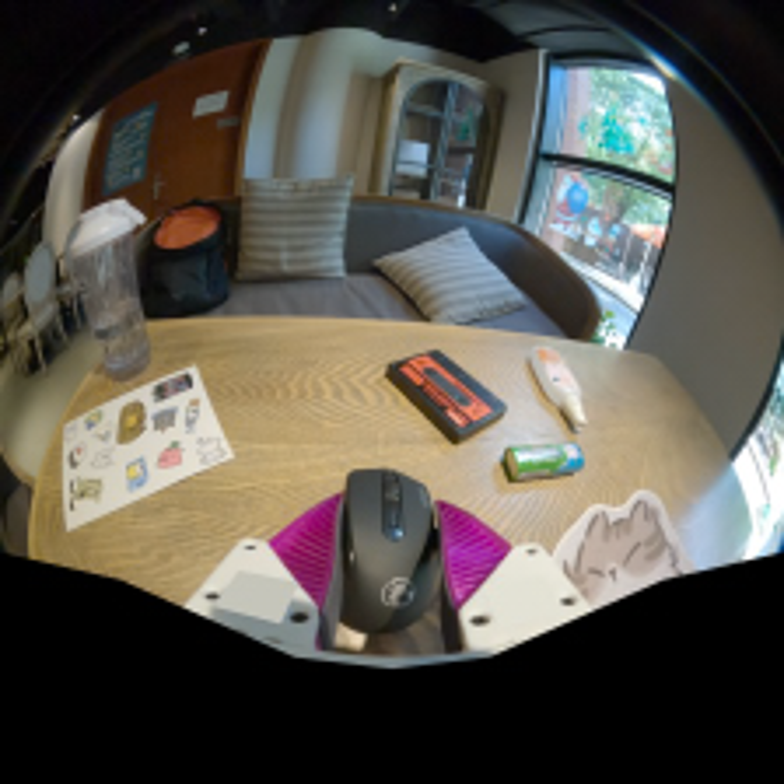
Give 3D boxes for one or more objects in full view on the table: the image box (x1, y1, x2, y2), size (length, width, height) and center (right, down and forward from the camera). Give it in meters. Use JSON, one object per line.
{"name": "green battery", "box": [504, 444, 584, 483], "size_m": [0.089, 0.030, 0.024], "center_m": [0.150, 0.070, 0.266]}

